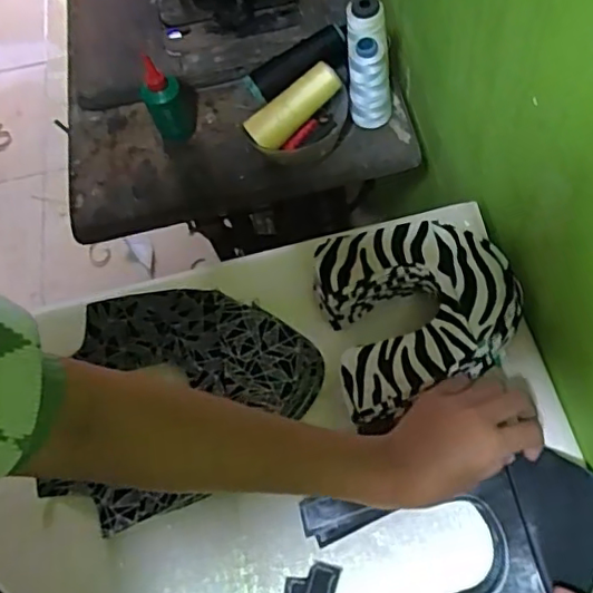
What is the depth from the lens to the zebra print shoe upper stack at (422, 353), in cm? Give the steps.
Opposite edges: (336, 236), (391, 427)
Real size parallel to the image plane ≈ 17.6 cm
Size in the image = √((391 - 336)² + (427 - 236)²) = 199 px
Focal length ≈ 640 px
Distance from the camera = focal length · real size / size in the image = 640 · 17.6 / 199 = 56.6 cm
